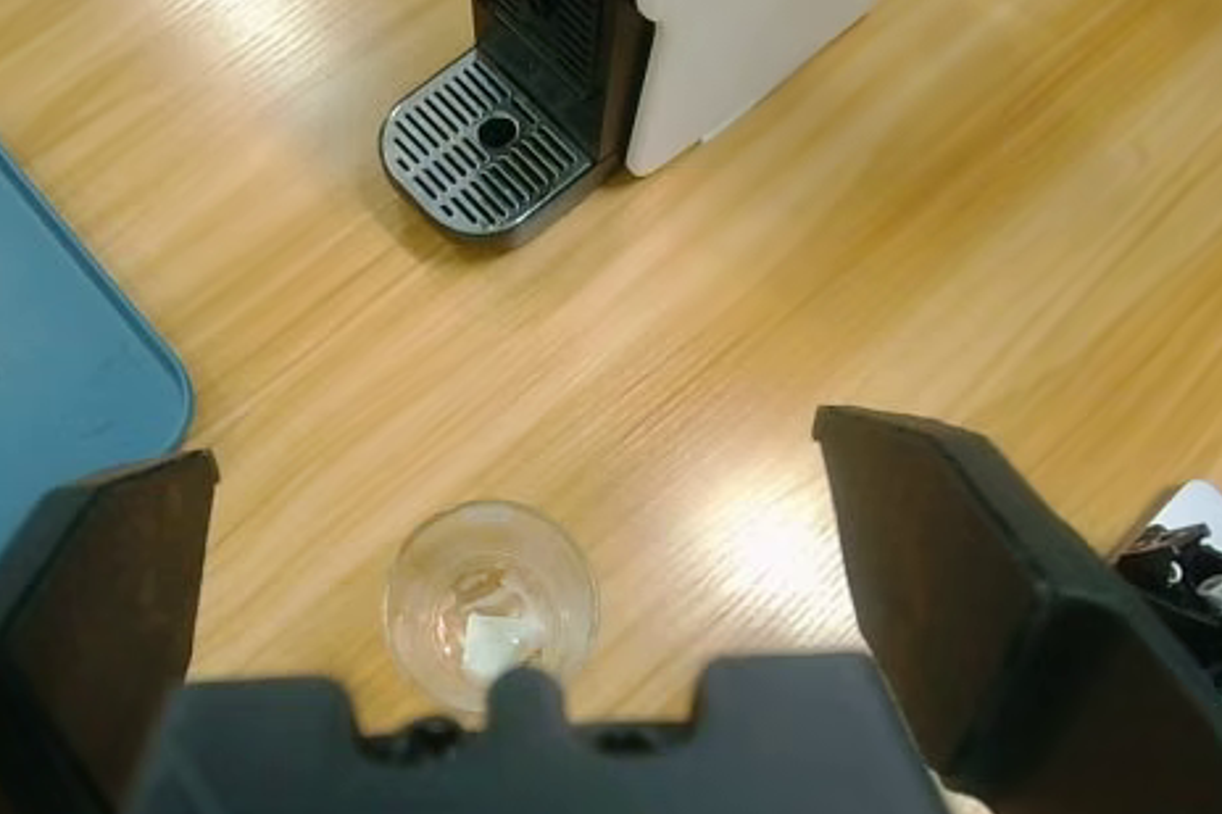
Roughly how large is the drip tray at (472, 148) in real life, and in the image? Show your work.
Actual size ≈ 8.0 cm
Opposite edges: (416, 93), (535, 213)
Size in the image = √((535 − 416)² + (213 − 93)²) = 169 px
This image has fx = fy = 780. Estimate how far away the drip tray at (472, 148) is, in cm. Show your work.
Distance from the camera = focal length × actual size / size in the image = 780 × 8.0 / 169 = 36.9 cm
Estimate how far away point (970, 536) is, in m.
0.087
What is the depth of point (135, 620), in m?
0.099
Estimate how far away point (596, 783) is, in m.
0.052
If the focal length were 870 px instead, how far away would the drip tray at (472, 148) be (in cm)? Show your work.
Distance from the camera = focal length × actual size / size in the image = 870 × 8.0 / 169 = 41.2 cm
